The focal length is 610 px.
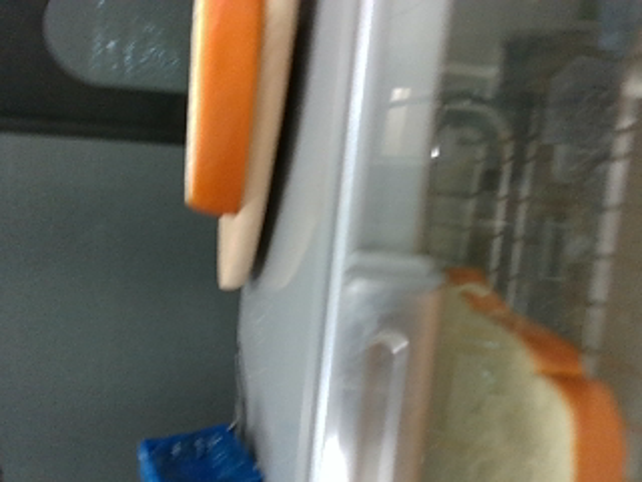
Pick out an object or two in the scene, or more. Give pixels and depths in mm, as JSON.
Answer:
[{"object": "plate", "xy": [217, 101], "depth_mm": 209}]

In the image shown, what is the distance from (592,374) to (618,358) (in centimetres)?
1.2

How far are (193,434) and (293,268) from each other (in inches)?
3.89

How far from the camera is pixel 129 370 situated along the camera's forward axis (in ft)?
1.775

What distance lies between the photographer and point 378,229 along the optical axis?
175 millimetres

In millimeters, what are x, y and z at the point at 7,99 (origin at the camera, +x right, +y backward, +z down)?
(-171, -326, -74)

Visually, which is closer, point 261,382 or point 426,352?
point 426,352

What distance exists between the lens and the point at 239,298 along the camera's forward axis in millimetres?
536

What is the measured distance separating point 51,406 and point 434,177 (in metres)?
0.477

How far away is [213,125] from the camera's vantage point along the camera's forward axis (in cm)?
21.4

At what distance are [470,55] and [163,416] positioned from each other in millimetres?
483

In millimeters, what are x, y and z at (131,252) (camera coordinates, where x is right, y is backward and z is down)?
(-162, -499, 10)

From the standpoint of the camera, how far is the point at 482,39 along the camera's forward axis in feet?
0.595

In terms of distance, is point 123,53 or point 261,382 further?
point 123,53

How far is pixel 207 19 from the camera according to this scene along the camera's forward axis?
0.658ft

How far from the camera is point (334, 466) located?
13.4cm

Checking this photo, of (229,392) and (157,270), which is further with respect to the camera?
(229,392)

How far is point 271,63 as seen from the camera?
0.691ft
